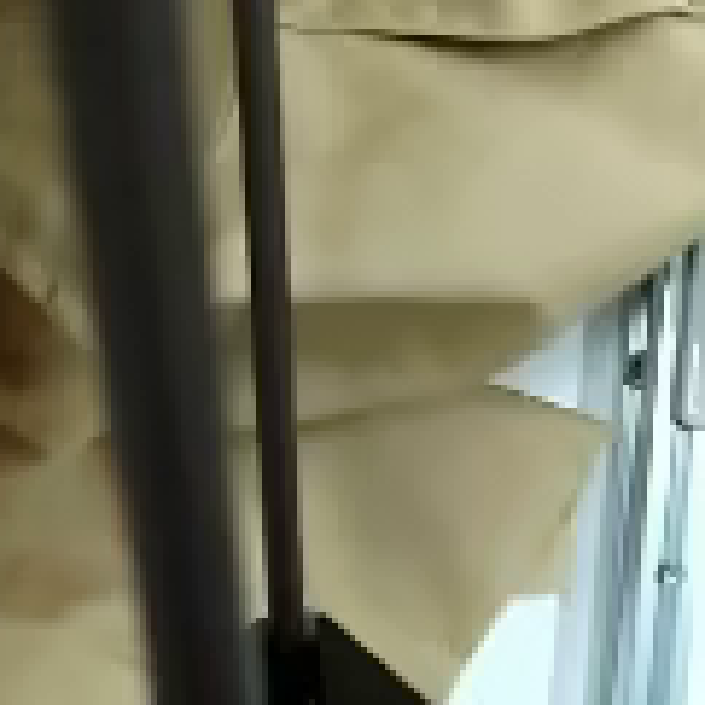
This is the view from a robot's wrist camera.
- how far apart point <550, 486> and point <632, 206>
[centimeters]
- They're about 8.5 centimeters apart.
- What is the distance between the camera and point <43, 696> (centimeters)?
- Looks like 28.3 centimeters.
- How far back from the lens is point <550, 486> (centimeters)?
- About 35.0 centimeters from the camera.
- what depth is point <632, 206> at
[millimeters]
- About 294 millimeters from the camera.
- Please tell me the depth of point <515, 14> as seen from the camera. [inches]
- That's 12.1 inches.
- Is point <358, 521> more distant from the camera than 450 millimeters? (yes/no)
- No
